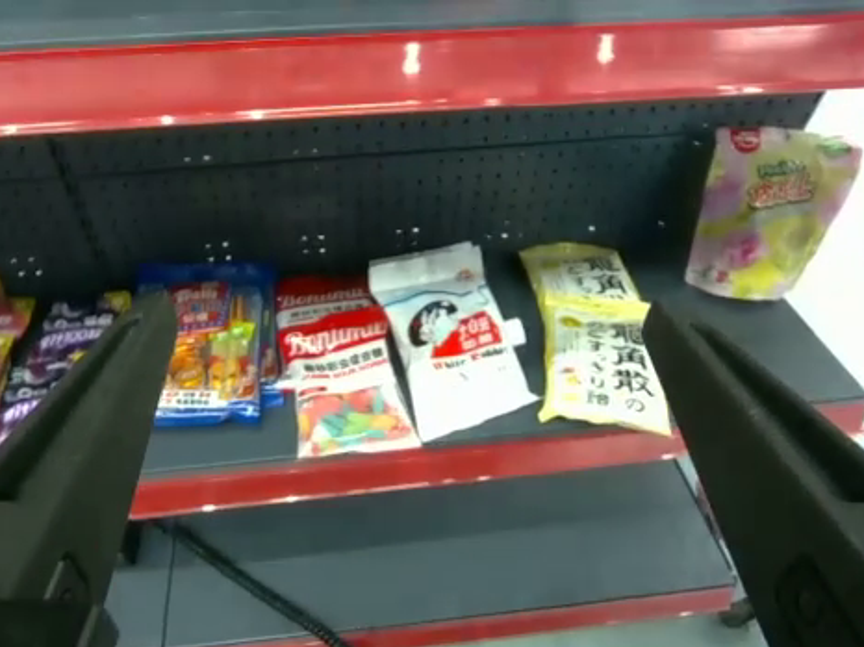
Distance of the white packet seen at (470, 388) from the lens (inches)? 25.6 in
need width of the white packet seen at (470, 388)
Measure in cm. 12.4 cm
